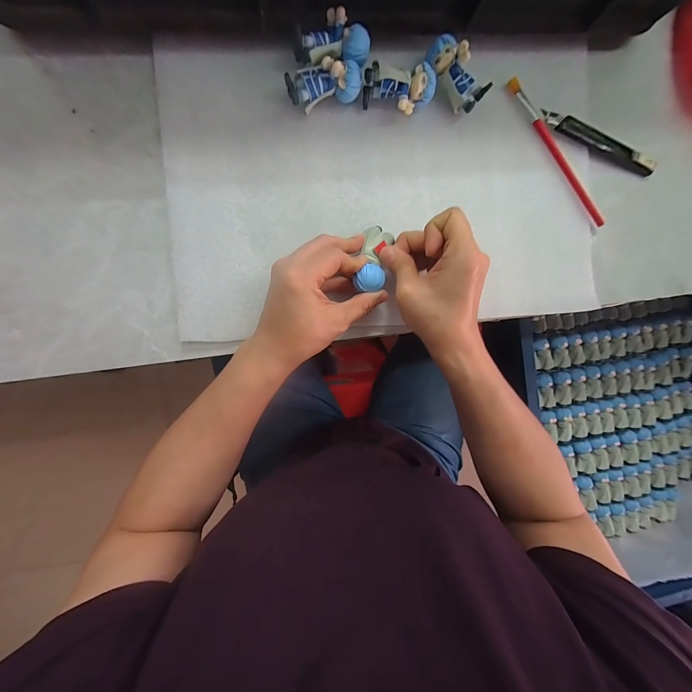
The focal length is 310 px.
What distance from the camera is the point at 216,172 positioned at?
0.265 metres

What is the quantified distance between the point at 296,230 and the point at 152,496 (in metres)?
0.248

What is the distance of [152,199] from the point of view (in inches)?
10.21

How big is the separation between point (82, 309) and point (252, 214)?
165mm

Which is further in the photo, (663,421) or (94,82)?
(663,421)

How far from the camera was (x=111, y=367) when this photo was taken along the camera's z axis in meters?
0.263

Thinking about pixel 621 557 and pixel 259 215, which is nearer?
pixel 259 215

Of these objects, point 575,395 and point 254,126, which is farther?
point 575,395

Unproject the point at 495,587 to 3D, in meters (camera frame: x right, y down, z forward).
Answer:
(0.087, 0.141, 0.179)

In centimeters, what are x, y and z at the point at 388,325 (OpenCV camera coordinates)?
(4.1, -2.0, 29.4)

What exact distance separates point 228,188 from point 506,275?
0.274 metres

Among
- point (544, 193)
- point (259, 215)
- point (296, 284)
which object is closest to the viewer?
point (296, 284)

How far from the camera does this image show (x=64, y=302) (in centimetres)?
25.7

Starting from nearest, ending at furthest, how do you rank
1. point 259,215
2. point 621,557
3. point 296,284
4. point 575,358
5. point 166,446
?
point 296,284 → point 166,446 → point 259,215 → point 575,358 → point 621,557

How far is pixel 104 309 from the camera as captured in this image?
261 millimetres

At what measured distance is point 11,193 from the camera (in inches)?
9.72

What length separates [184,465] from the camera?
0.781ft

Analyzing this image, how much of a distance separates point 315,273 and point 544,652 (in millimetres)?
248

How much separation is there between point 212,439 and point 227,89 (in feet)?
0.968

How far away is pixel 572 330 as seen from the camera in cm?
53.5

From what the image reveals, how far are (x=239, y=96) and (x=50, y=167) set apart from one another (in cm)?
16.6

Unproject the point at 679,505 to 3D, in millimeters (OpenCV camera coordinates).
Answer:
(637, 305, 585)

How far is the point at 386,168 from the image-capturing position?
11.25 inches
